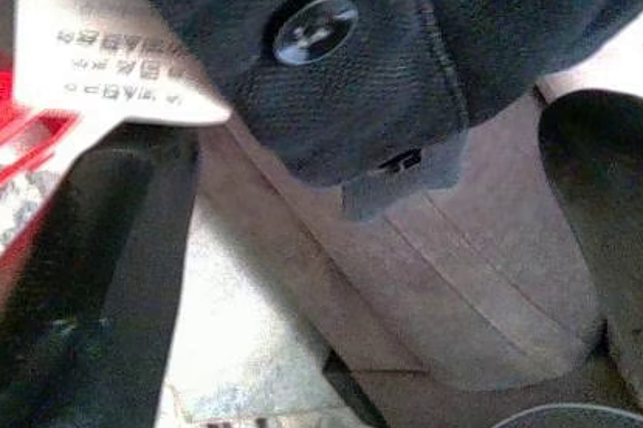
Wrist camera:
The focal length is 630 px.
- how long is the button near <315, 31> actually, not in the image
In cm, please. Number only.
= 1.2
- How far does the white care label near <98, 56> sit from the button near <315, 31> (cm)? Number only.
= 2.8
